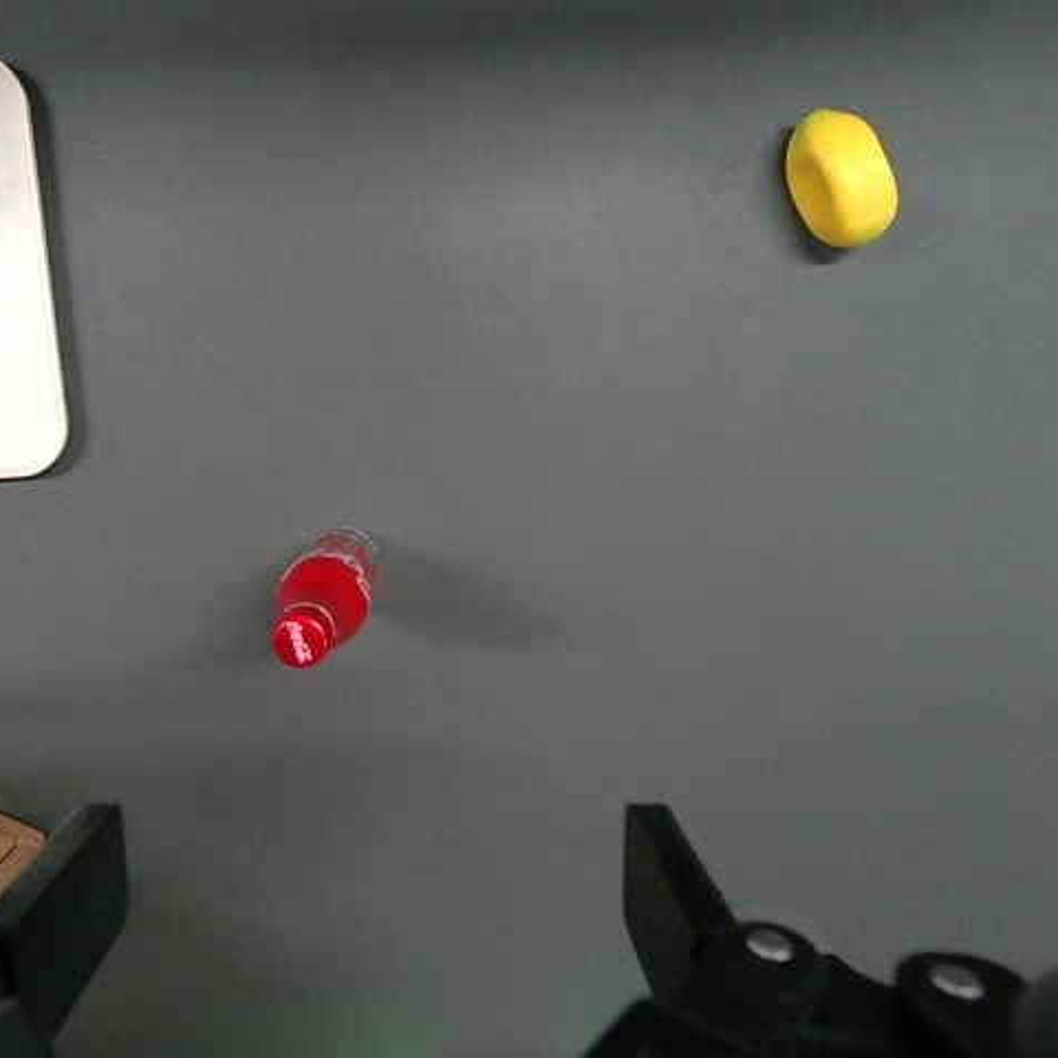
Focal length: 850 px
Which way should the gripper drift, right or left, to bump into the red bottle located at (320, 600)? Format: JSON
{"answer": "left"}
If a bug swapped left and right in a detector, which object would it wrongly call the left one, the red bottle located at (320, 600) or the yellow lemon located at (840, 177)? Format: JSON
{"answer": "the yellow lemon"}
